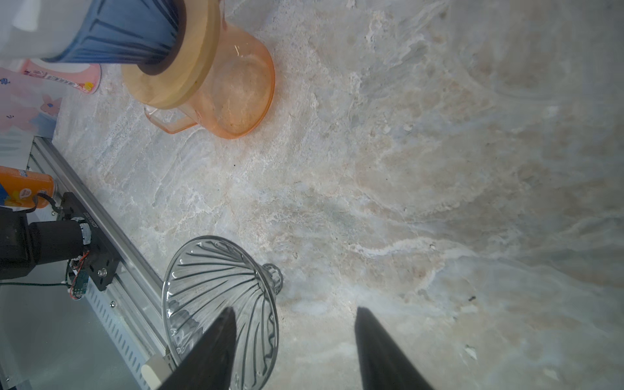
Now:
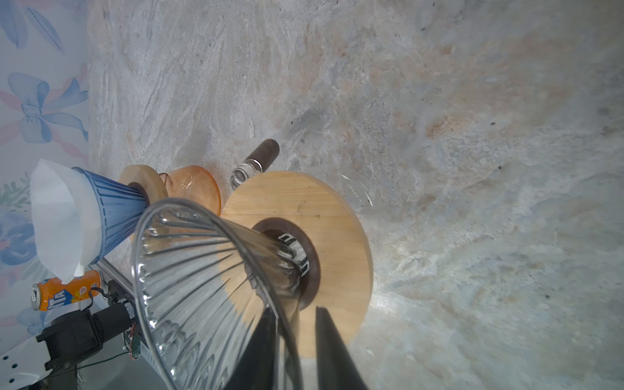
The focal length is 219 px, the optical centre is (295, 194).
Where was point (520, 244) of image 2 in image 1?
out of view
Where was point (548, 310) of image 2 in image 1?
out of view
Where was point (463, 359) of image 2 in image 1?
out of view
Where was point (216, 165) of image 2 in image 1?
[275, 47]
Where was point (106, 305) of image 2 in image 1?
[53, 220]
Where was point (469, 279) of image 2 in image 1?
out of view
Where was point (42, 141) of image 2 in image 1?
out of view
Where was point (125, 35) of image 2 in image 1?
out of view
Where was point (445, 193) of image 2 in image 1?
out of view
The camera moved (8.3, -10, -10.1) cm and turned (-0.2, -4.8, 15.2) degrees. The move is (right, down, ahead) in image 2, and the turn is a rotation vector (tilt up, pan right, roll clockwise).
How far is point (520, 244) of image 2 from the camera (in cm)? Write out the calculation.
Match in image 1: out of view, so can't triangulate
Depth ≈ 17.9 cm
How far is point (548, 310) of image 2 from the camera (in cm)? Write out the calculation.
Match in image 1: out of view, so can't triangulate
Depth ≈ 17.5 cm
